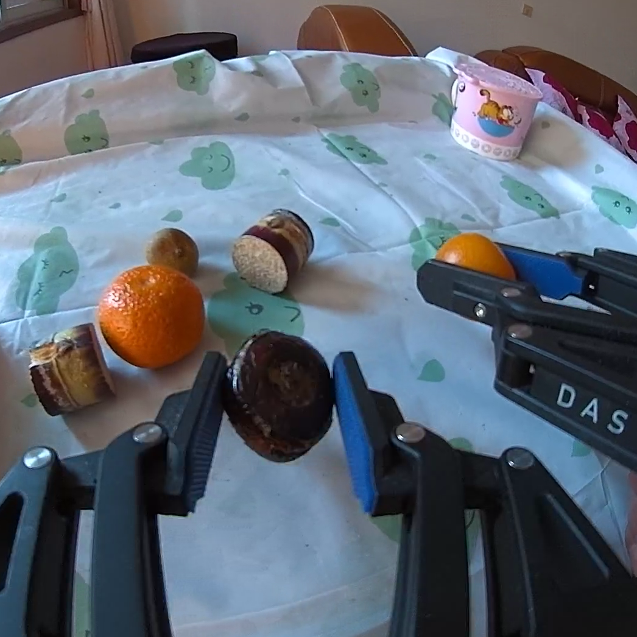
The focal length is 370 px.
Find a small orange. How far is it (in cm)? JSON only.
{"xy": [474, 251], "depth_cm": 13.8}
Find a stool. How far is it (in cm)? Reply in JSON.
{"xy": [223, 45], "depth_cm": 170.7}
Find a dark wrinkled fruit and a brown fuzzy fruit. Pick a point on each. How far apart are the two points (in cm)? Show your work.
Dark wrinkled fruit: pixel (278, 394), depth: about 10.4 cm
Brown fuzzy fruit: pixel (173, 249), depth: about 18.2 cm
Gap across the image: about 7.0 cm
Depth gap = 18.2 - 10.4 = 7.8 cm
Distance = sqrt(gap across the image^2 + depth gap^2) = sqrt(7.0^2 + 7.8^2) = 10.5 cm
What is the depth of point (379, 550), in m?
0.10
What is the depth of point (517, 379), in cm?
7.9
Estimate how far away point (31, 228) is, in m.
0.22
